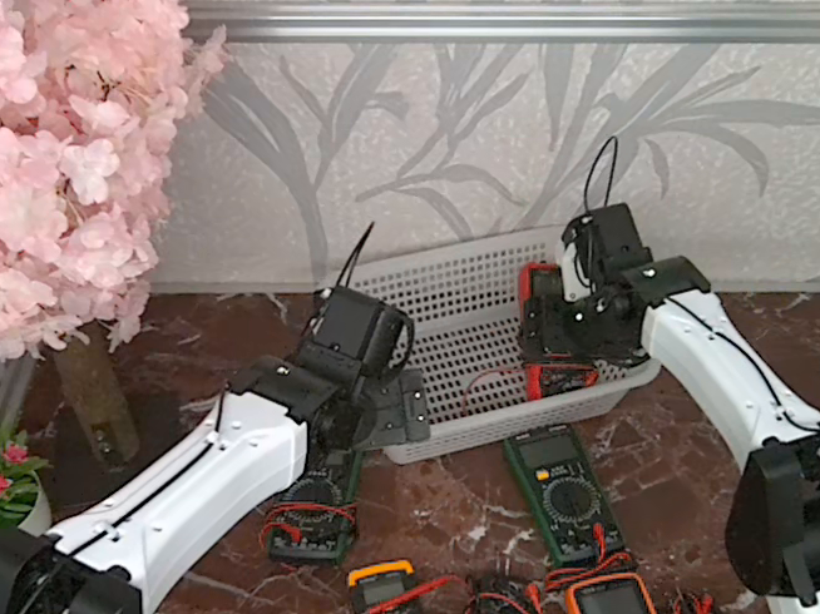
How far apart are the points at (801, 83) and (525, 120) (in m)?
0.314
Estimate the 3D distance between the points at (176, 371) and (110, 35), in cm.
52.2
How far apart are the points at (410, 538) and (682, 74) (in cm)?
60.0
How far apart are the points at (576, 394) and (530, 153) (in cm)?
31.2
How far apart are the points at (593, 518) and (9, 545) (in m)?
0.638
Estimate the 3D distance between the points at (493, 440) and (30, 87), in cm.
62.6
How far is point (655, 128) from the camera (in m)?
1.093
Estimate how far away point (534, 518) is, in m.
0.997
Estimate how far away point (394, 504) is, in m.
1.025
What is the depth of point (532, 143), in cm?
110.8
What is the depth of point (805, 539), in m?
0.681
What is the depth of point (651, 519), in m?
1.012
